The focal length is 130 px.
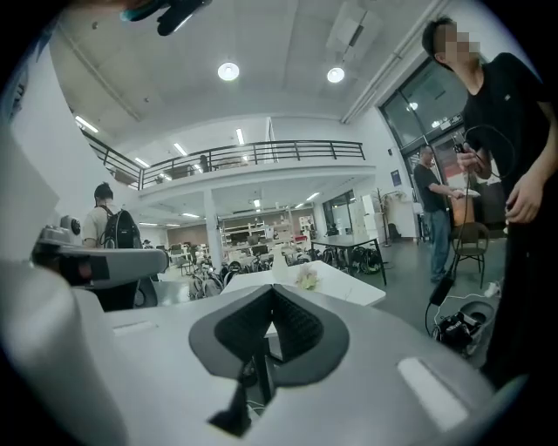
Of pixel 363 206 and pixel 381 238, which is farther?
pixel 363 206

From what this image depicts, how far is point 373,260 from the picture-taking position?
74.35 inches

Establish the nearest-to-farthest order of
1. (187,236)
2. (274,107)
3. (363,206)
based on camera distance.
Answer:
(274,107), (363,206), (187,236)

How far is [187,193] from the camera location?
3100mm

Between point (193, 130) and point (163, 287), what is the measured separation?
5713 mm

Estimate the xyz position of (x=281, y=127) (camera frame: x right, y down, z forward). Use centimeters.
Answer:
(15.4, -308.1, 385.7)

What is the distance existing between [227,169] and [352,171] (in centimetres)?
361.7

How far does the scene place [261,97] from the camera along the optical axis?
3238 mm

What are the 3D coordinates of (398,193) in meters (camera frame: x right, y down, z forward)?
(3.515, -0.758, 2.950)

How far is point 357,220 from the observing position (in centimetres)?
456.1

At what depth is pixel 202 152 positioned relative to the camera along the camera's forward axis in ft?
11.000

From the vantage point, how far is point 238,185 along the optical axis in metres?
3.421

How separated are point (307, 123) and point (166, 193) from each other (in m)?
5.020

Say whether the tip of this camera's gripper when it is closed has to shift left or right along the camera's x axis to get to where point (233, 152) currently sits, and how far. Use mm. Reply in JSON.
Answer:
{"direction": "left", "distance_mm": 1259}

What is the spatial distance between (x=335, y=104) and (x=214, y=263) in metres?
6.335

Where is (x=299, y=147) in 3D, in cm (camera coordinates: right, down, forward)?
(70.7, -223.9, 373.5)

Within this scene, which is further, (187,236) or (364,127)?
(187,236)

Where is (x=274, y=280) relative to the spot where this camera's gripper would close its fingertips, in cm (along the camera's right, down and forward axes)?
(-0.7, 32.2, 66.3)

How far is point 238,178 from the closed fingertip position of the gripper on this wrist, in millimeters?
3472

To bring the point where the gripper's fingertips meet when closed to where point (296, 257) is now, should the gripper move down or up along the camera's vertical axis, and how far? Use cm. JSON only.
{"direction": "down", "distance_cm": 81.9}

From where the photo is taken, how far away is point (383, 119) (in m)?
2.762

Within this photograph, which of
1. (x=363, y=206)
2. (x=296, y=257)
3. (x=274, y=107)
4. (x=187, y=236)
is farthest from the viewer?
(x=187, y=236)

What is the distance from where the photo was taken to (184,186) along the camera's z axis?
309.3 cm

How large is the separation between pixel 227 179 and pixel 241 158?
2.999ft

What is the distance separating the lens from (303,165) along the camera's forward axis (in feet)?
10.969

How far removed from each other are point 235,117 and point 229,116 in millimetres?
198
